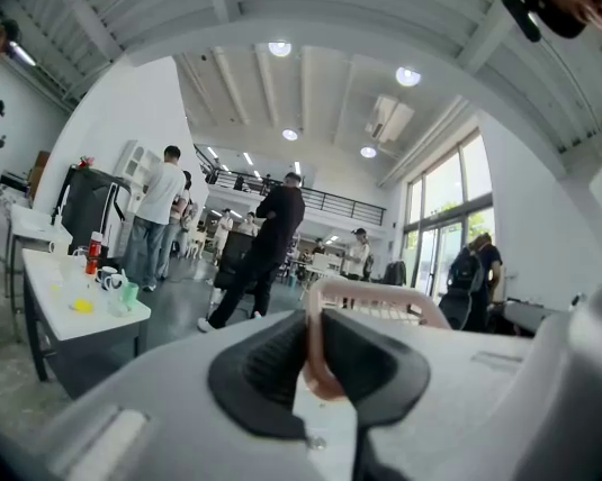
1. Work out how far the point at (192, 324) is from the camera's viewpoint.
1.4 metres
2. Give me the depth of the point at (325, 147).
6.4 metres
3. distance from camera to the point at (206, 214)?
6.9 metres
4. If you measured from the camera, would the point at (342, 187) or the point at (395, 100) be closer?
The point at (395, 100)
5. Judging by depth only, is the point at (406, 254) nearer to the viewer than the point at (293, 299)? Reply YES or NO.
NO
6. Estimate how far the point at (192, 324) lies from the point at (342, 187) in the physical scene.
6.3 metres
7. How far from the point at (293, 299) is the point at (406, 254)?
3.8 metres
